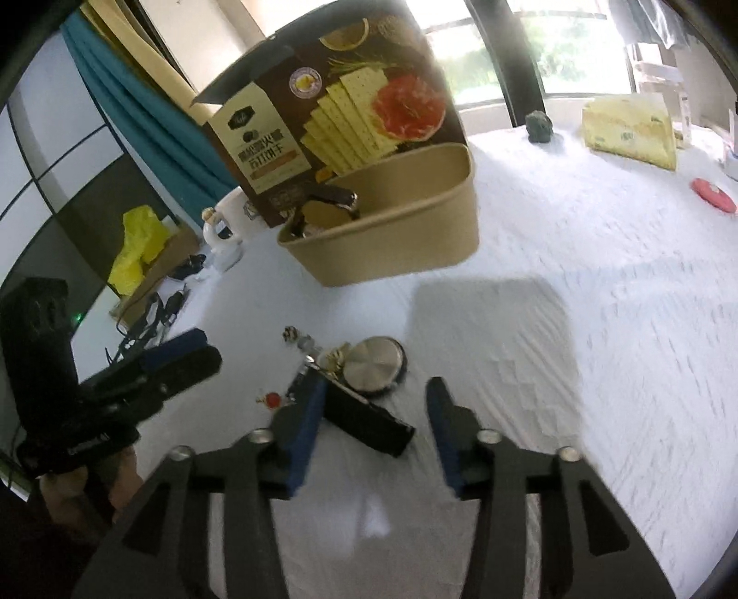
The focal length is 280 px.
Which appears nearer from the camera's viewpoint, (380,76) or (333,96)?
(380,76)

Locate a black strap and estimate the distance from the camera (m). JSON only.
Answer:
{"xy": [370, 421], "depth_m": 0.127}

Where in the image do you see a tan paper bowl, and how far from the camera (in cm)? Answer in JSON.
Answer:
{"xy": [406, 245], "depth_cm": 18.6}

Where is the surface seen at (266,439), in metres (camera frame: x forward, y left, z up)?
(0.075, 0.032, -0.040)

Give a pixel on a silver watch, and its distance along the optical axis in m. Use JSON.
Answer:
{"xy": [373, 365], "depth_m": 0.161}

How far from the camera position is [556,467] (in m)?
0.062

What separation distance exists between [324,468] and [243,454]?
0.080 m

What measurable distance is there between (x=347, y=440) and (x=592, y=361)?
0.437 feet

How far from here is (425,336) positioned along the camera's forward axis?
0.164 metres

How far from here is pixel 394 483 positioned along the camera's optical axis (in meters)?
0.114

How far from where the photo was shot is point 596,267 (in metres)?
0.134

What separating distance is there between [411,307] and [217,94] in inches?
16.38

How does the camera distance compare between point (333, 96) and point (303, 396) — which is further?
point (333, 96)

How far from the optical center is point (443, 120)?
25.7cm

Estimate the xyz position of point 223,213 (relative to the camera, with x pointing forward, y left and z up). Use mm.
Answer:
(411, 254, 162)

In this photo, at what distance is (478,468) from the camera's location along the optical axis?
70mm

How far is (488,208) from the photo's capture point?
0.222 m

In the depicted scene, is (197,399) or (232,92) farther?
(232,92)

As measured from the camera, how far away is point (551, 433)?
0.316 ft

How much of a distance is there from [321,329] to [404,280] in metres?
0.072
